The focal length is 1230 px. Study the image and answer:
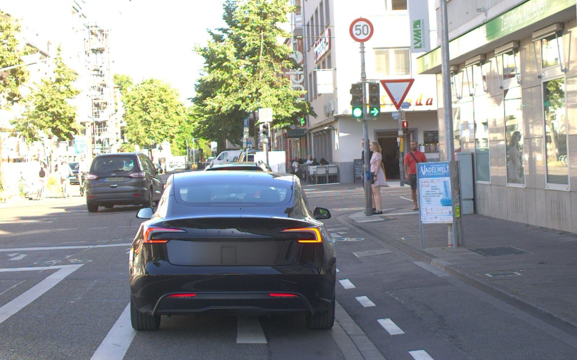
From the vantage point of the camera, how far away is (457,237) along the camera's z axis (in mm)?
20661

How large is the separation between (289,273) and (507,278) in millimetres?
4620

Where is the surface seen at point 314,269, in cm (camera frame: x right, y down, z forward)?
(22, 74, 1017)

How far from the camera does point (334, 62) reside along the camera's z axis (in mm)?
65166

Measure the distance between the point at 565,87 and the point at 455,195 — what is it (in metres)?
3.79

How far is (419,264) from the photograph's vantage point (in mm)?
17092

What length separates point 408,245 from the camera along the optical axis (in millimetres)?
19855

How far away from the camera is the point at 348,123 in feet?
192

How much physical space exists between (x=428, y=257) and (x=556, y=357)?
812cm

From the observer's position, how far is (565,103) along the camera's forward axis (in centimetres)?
2021

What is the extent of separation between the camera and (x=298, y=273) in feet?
33.4

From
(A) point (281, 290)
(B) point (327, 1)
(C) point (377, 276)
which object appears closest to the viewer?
(A) point (281, 290)

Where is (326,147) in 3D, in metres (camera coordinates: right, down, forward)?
(2.28, -1.95, 74.10)

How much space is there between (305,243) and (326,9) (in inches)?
2331

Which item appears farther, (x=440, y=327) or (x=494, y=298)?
(x=494, y=298)

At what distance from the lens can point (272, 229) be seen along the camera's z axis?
10181 mm

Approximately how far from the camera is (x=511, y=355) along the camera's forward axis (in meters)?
9.36

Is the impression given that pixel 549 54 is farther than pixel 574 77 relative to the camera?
Yes

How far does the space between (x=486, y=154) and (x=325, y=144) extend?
48.4 meters

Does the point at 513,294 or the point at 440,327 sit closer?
the point at 440,327

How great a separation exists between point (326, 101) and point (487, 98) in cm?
4586

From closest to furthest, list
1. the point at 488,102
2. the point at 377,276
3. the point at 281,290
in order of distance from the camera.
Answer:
the point at 281,290, the point at 377,276, the point at 488,102

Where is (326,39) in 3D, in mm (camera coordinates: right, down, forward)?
(2149, -7918, 69713)
